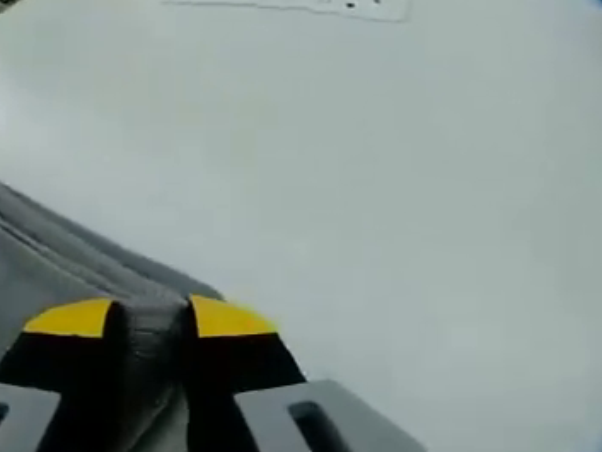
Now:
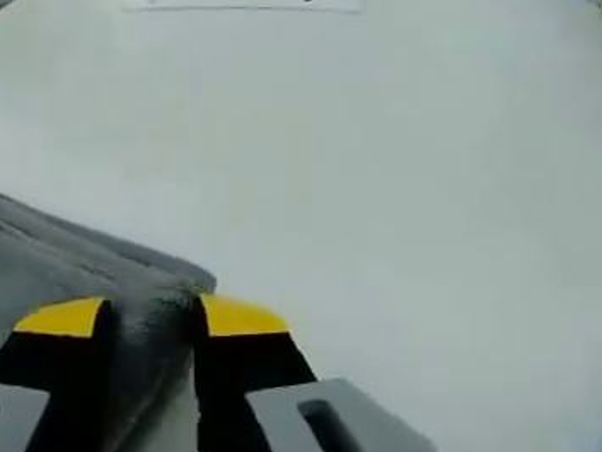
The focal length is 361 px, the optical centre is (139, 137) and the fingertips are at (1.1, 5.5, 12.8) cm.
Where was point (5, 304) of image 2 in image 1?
[14, 304]
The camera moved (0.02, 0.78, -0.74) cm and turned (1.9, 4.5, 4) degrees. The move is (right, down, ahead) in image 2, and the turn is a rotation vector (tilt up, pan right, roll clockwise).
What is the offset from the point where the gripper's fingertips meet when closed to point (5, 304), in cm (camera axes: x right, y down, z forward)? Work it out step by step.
Match in image 1: (14, 304)
Lens distortion: noticeable, but triangulation still works here
Without the rotation = (14, 304) rotated by (-1.9, -4.5, -4) degrees = (-8, 334)
Parallax in y = 334 - 304 = 30 px
Pixels from centre = 334 - 137 = 197 px
Depth = (focal length * move down - pixels from centre * move ahead) / parallax = (361 * 0.78 - 197 * (-0.74)) / 30 = (281.58 - (-145.78)) / 30 = 427.36 / 30 = 14.2 cm
Right of the camera: about -6.1 cm
Down from the camera: about 7.5 cm
From the fingertips = (right, down, depth) - fingertips = (-6.1, 7.5, 14.2) - (1.1, 5.5, 12.8) = (-7.2, 2.0, 1.4) cm
Between the fingers? no
